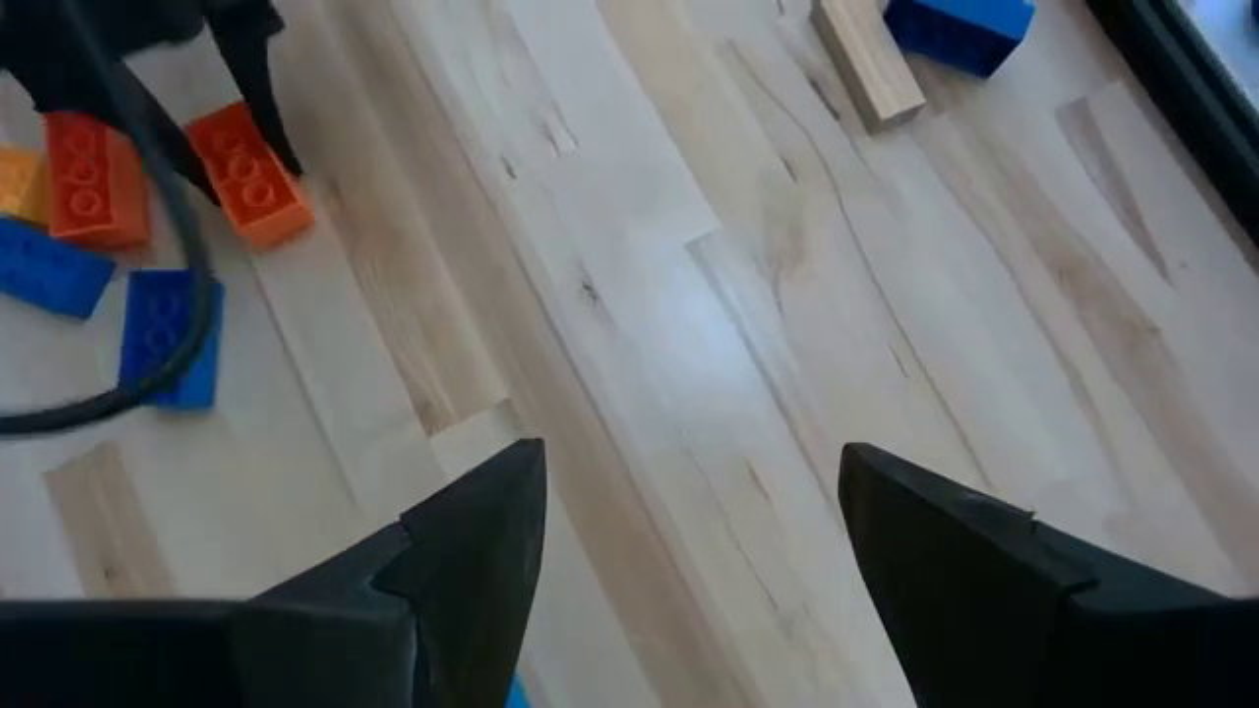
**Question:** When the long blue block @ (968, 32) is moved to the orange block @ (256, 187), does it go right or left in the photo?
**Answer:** Left.

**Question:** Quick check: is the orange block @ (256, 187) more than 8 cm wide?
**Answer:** No.

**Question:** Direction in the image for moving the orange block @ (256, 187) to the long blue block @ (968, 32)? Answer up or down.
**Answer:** Up.

